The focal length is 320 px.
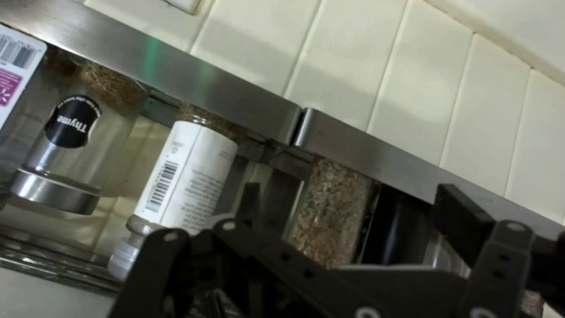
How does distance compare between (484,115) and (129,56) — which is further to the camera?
(484,115)

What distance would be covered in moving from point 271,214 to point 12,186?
0.535 feet

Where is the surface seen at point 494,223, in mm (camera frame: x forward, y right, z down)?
(123, 80, 24)

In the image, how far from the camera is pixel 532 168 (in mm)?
346

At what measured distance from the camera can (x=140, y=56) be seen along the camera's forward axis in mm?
163

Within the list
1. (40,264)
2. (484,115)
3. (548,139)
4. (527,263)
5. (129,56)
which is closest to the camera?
(527,263)

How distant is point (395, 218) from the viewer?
0.228m

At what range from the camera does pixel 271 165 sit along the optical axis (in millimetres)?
258

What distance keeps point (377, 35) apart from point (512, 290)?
278mm

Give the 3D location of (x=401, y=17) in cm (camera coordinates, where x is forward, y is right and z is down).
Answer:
(32.1, 11.5, -14.1)

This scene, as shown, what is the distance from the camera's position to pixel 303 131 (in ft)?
0.607

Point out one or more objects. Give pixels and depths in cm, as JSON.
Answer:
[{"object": "bottom shelf", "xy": [220, 92], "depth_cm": 17.3}]

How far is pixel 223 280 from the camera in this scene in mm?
117

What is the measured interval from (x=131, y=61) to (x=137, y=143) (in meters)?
0.091

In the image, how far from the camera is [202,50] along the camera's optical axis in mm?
261

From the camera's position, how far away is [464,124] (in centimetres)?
32.6
